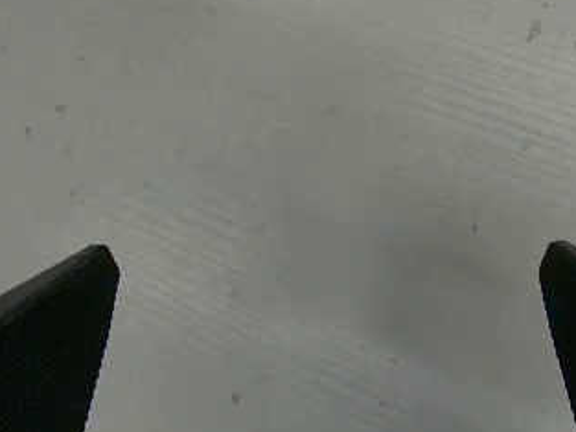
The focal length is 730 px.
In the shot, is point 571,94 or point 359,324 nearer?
point 571,94

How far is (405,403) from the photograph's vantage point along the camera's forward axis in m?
0.24

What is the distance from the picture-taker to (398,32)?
239 mm

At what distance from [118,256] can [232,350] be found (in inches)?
2.10

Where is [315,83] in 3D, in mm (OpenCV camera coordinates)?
(10, -46, 246)

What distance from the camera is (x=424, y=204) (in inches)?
9.43

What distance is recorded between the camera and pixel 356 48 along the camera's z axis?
242 mm

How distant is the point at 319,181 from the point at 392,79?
0.04 metres

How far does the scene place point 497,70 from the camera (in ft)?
0.76

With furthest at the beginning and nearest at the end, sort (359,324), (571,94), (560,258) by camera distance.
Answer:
(359,324), (571,94), (560,258)

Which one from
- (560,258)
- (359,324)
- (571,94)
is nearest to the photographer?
(560,258)

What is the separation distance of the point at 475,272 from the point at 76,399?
0.14 meters

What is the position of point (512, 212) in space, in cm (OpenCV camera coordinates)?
(7.3, -0.1, 23.3)

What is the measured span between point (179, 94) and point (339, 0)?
0.07m

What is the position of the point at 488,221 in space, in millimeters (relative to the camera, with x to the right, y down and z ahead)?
(66, 2, 235)

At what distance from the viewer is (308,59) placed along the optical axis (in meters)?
0.25

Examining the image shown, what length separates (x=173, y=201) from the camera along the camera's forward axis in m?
0.26

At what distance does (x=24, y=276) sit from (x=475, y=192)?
16.7 centimetres

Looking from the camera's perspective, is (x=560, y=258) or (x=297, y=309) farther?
(x=297, y=309)

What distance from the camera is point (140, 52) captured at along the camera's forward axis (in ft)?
0.86

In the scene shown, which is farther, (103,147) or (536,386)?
(103,147)

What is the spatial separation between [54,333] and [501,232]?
0.15m

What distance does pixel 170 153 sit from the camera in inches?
10.24
